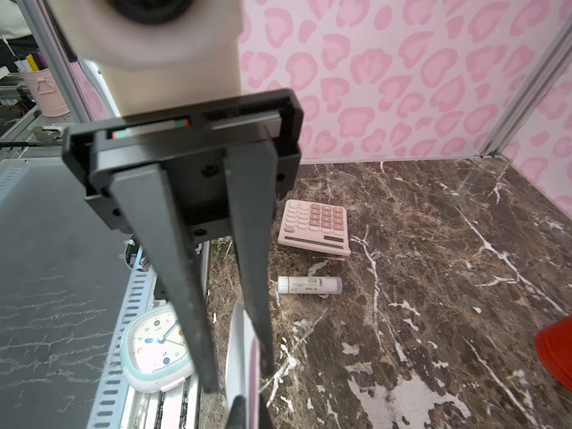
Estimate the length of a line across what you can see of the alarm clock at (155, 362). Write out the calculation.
True size ≈ 9.6 cm
Edge pixels: (139, 316), (166, 390)
Size in pixels = √((166 - 139)² + (390 - 316)²) = 79 px
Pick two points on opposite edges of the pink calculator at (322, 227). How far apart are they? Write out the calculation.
True size ≈ 11.7 cm
Edge pixels: (282, 220), (347, 232)
Size in pixels = √((347 - 282)² + (232 - 220)²) = 66 px
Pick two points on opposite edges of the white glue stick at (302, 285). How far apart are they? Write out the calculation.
True size ≈ 10.0 cm
Edge pixels: (277, 285), (342, 285)
Size in pixels = 342 - 277 = 65 px
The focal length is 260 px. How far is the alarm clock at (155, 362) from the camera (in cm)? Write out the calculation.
Depth = focal length × true size / size in pixels = 260 × 9.6 / 79 = 31.6 cm
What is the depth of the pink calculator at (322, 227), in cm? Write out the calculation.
Depth = focal length × true size / size in pixels = 260 × 11.7 / 66 = 46.1 cm
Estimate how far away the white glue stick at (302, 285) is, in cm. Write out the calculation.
Depth = focal length × true size / size in pixels = 260 × 10.0 / 65 = 40.0 cm
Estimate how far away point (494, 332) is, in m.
0.379
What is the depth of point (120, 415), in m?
0.320
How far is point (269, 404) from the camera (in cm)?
32.7
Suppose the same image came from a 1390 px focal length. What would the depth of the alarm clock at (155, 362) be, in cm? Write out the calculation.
Depth = focal length × true size / size in pixels = 1390 × 9.6 / 79 = 168.9 cm
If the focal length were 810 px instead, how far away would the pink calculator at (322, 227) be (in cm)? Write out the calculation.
Depth = focal length × true size / size in pixels = 810 × 11.7 / 66 = 143.6 cm
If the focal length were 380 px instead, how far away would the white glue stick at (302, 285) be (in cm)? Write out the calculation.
Depth = focal length × true size / size in pixels = 380 × 10.0 / 65 = 58.5 cm
